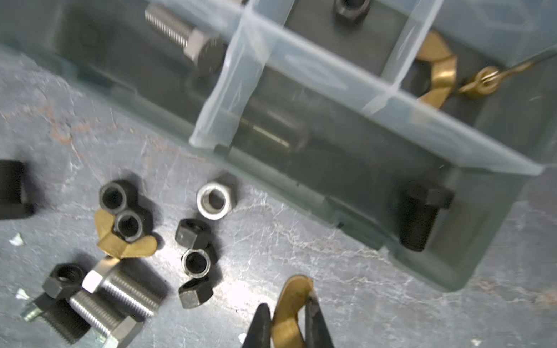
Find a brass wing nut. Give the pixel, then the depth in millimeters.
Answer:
[289, 329], 83 millimeters

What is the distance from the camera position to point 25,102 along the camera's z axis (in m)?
0.18

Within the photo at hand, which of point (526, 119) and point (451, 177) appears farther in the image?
point (451, 177)

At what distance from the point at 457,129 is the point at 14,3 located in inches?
11.60

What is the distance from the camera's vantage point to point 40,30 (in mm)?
179

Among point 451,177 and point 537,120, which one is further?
point 451,177

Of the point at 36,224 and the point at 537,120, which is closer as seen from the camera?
the point at 537,120

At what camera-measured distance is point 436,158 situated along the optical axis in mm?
160

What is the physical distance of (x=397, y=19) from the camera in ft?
0.52

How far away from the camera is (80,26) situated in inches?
6.91

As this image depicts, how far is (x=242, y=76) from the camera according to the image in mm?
135

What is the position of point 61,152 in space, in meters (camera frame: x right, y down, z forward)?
(-0.162, -0.015, 0.183)

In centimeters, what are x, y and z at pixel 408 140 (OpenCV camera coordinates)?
(8.7, -2.0, 16.1)

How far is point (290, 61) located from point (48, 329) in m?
0.26

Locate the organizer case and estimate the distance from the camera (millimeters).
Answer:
(343, 182), 166 millimeters

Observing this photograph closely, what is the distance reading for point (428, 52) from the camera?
0.15 meters

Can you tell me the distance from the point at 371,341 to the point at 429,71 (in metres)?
0.18

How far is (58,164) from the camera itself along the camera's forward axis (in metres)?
0.18

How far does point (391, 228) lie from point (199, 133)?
0.445ft
